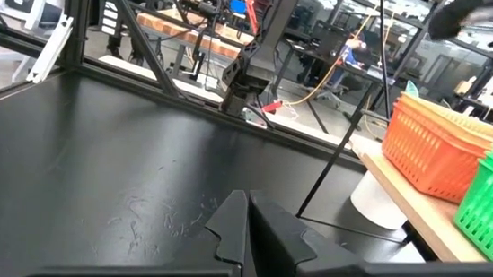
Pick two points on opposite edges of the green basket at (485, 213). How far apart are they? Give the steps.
True span ≈ 6.7 cm
Edges: (484, 160), (484, 253)
Apparent span = 253 − 160 = 93 px
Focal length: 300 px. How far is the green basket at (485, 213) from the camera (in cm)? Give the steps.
Depth = focal length × true span / apparent span = 300 × 6.7 / 93 = 21.6 cm
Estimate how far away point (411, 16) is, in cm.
348.6
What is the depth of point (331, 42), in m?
3.341
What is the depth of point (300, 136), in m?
0.671
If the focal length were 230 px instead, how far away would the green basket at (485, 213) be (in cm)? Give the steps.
Depth = focal length × true span / apparent span = 230 × 6.7 / 93 = 16.6 cm
